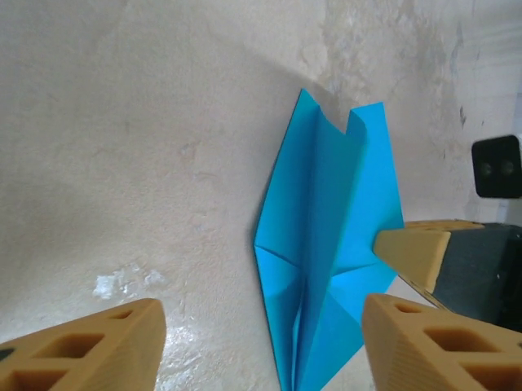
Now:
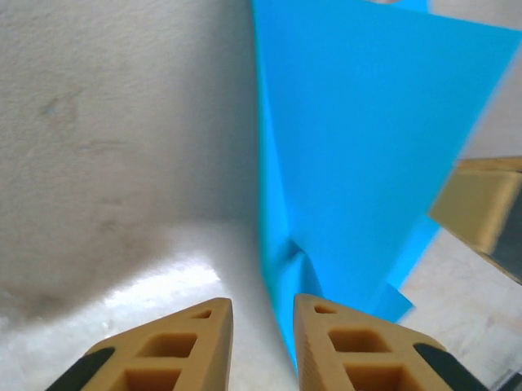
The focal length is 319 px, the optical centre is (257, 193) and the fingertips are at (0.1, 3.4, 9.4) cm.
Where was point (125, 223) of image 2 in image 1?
[205, 228]
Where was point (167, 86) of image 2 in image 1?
[241, 145]
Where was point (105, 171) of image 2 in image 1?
[202, 191]
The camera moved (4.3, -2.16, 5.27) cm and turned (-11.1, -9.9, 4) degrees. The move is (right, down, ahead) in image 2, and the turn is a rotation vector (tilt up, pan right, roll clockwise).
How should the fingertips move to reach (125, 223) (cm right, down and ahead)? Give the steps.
Match in image 1: (205, 228)
Lens distortion: small
Without the rotation = (205, 228) rotated by (11.1, 9.9, -4) degrees = (261, 167)
Disparity in x = 261 − 125 = 136 px
Pixels from centre = 261 − 257 = 4 px
Depth = (focal length × move right − pixels from centre × move ahead) ÷ disparity = (319 × 4.3 − 4 × 5.27) ÷ 136 = (1371.7 − 21.08) ÷ 136 = 1350.62 ÷ 136 = 9.9 cm
Right of the camera = (x − centre x) × depth ÷ focal length = (125 − 257) × 9.9 ÷ 319 = -4.1 cm
Down from the camera = (y − centre y) × depth ÷ focal length = (223 − 193) × 9.9 ÷ 319 = 0.9 cm
Offset = (right, down, depth) − fingertips = (-4.1, 0.9, 9.9) − (0.1, 3.4, 9.4) = (-4.2, -2.5, 0.5) cm
Between the fingers? no
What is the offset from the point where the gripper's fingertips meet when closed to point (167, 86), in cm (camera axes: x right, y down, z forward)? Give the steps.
Match in image 1: (241, 145)
Lens distortion: small
Without the rotation = (241, 145) rotated by (11.1, 9.9, -4) degrees = (291, 78)
Disparity in x = 291 − 167 = 124 px
Pixels from centre = 291 − 257 = 34 px
Depth = (focal length × move right − pixels from centre × move ahead) ÷ disparity = (319 × 4.3 − 34 × 5.27) ÷ 124 = (1371.7 − 179.18) ÷ 124 = 1192.52 ÷ 124 = 9.6 cm
Right of the camera = (x − centre x) × depth ÷ focal length = (167 − 257) × 9.6 ÷ 319 = -2.7 cm
Down from the camera = (y − centre y) × depth ÷ focal length = (86 − 193) × 9.6 ÷ 319 = -3.2 cm
Offset = (right, down, depth) − fingertips = (-2.7, -3.2, 9.6) − (0.1, 3.4, 9.4) = (-2.8, -6.6, 0.2) cm
Between the fingers? no
